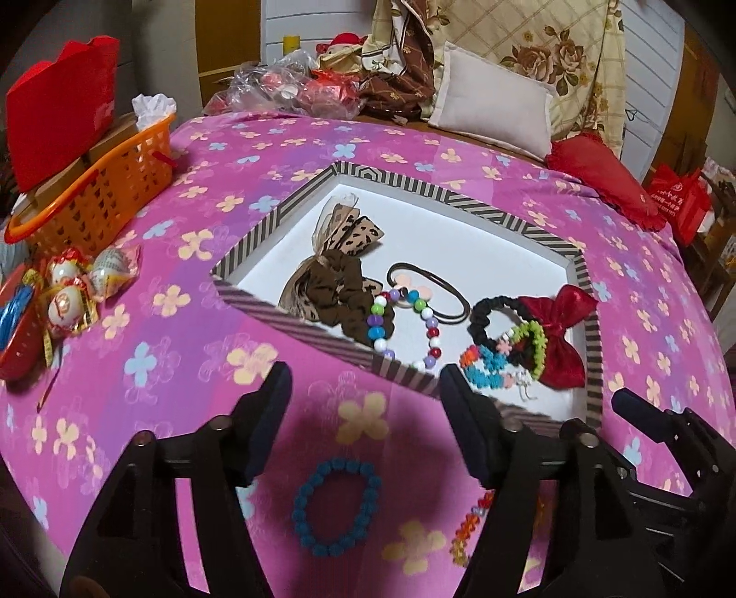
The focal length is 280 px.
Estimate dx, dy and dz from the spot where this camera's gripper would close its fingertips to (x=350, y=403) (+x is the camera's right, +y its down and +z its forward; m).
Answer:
(-0.009, 0.037, 0.059)

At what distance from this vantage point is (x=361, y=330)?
0.204 metres

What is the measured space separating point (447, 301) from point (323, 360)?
0.123 meters

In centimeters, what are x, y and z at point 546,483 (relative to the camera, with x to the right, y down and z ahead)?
(13.9, 13.9, 14.9)

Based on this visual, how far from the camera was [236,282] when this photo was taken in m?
0.240

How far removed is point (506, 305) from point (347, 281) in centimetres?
14.5

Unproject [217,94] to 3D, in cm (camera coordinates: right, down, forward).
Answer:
(-48.4, -68.2, 65.5)

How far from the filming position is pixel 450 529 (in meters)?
0.134

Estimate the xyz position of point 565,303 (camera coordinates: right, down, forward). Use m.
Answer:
(0.194, 0.002, 0.223)

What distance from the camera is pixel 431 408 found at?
0.625 feet

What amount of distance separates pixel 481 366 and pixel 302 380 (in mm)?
139

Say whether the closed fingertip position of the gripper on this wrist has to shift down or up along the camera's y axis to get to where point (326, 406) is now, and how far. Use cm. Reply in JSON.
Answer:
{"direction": "down", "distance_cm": 3.8}

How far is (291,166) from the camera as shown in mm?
402

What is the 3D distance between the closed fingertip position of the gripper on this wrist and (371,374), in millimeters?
77

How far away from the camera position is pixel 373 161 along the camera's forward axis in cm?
42.8

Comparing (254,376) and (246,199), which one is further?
(246,199)

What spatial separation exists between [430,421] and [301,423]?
0.090 m

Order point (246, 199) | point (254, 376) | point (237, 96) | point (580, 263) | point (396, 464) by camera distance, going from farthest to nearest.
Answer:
point (237, 96) → point (246, 199) → point (580, 263) → point (254, 376) → point (396, 464)

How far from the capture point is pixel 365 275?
0.853ft

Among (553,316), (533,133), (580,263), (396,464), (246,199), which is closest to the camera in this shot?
(396,464)

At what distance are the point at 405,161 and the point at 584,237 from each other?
33.9 cm

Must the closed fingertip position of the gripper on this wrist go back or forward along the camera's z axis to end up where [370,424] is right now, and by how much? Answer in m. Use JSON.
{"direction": "forward", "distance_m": 0.051}

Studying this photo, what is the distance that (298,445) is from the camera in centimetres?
16.7

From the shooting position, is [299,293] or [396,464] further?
[299,293]

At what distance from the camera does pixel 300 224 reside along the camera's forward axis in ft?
0.987

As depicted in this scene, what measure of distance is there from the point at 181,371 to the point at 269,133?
0.528 m
